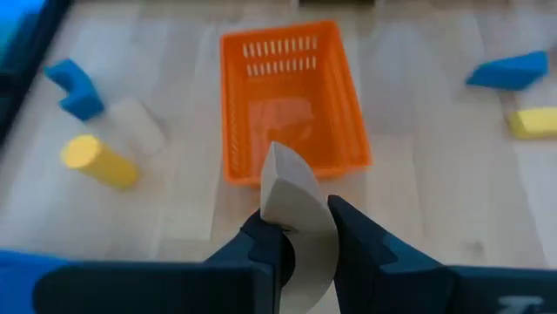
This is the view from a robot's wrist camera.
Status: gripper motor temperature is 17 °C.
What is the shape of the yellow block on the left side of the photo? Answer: The yellow block on the left is cylindrical.
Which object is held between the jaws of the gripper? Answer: A pale, whitish block
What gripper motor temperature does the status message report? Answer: The status message reports a gripper motor temperature of 17 °C.
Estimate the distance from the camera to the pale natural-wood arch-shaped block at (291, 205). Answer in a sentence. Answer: It's about 7.8cm away.
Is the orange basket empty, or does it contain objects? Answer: The orange basket appears to be empty.
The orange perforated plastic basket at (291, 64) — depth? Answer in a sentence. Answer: Its depth is about 28.3cm.
